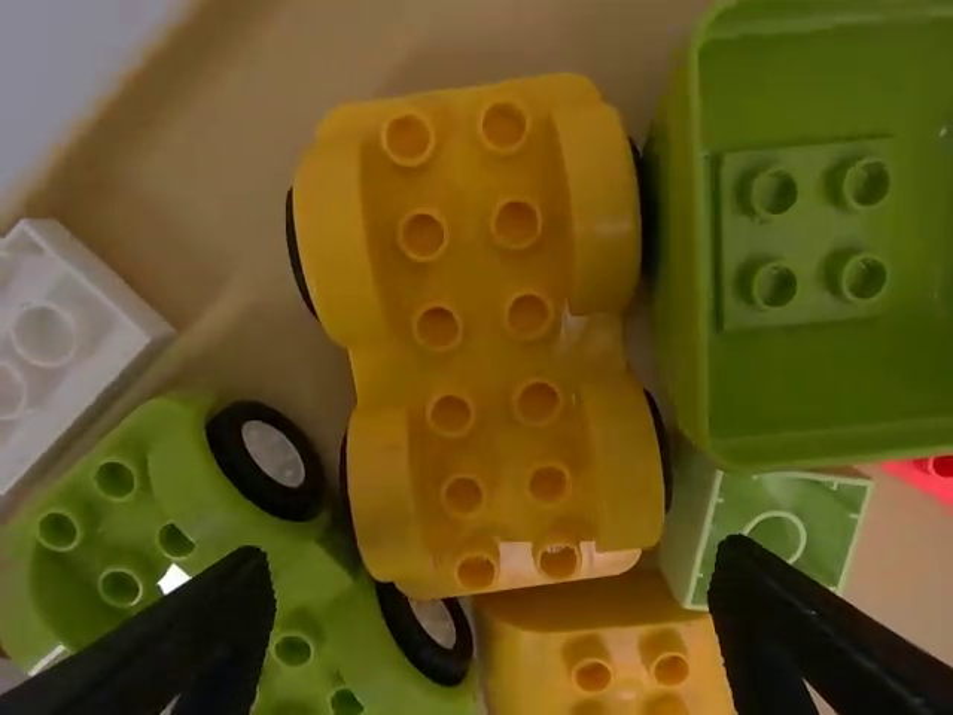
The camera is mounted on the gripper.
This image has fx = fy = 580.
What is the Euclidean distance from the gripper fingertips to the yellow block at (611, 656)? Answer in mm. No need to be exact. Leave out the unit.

49

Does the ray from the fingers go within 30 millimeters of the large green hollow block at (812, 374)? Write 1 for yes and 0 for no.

0

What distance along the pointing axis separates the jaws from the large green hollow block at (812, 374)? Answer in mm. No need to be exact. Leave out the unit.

19

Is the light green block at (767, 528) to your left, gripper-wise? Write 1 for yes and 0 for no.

0

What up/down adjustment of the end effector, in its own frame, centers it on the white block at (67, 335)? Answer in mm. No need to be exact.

up 26

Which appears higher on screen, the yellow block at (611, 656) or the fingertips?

the fingertips

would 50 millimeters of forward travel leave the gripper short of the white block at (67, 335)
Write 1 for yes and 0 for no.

0

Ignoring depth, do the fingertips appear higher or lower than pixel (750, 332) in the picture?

lower

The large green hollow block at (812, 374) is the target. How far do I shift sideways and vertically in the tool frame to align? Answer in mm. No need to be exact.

right 56 and up 27

